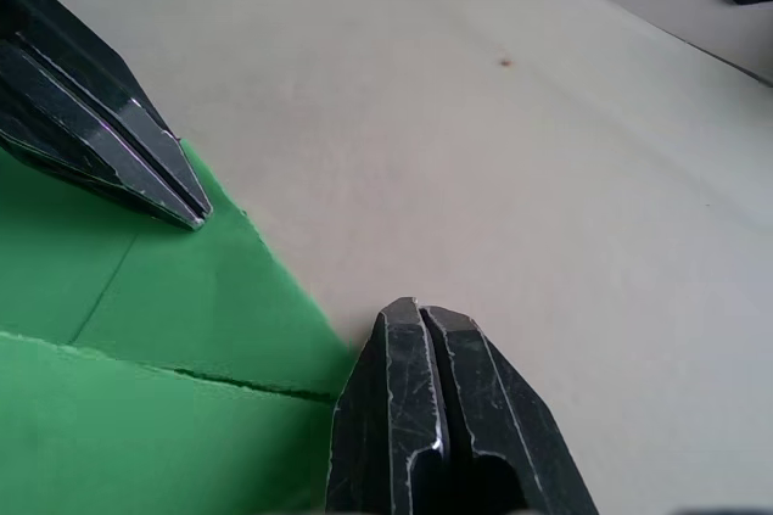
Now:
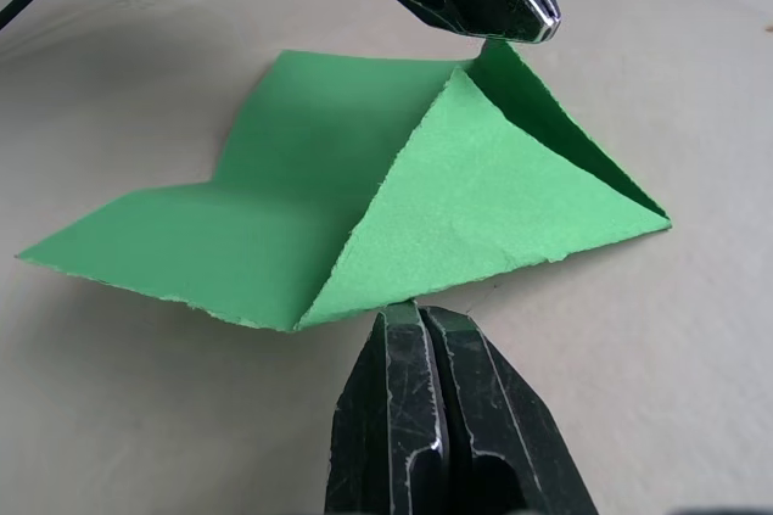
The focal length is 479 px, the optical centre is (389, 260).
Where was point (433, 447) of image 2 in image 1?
on the gripper
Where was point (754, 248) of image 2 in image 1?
[476, 304]
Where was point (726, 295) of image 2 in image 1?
hidden
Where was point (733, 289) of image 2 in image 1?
hidden
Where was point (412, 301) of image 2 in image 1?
on the gripper
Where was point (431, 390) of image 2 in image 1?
on the gripper
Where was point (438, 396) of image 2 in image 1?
on the gripper
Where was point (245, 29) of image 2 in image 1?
out of view
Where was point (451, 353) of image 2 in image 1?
on the gripper
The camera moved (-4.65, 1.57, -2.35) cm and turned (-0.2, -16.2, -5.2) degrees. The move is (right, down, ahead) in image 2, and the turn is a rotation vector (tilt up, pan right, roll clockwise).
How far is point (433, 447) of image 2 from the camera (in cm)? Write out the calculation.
Match in image 1: it moves with the camera, so can't triangulate
Depth ≈ 5.8 cm
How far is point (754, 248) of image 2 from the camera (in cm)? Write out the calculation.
Match in image 1: (476, 304)
Lens distortion: small
Without the rotation = (476, 304) rotated by (0.2, 16.2, 5.2) degrees = (623, 322)
Shift in x = 623 - 754 = -131 px
Pixels from centre = 623 - 389 = 234 px
Depth = (focal length · move right - pixels from centre · move ahead) / shift = (479 · (-4.65) - 234 · (-2.35)) / (-131) = (-2227.35 - (-549.9)) / (-131) = -1677.45 / (-131) = 12.8 cm
